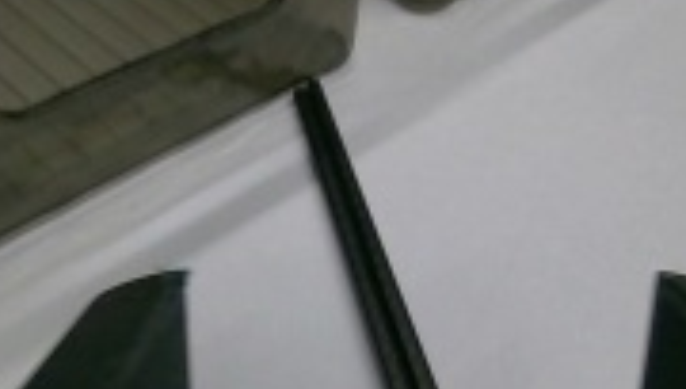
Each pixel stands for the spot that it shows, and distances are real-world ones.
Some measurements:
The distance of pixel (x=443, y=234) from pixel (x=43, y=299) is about four inches.
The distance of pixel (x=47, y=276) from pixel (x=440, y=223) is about four inches.
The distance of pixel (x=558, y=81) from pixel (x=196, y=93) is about five inches.
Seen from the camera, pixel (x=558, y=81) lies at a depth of ten inches.
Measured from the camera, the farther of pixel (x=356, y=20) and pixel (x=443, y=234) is pixel (x=356, y=20).
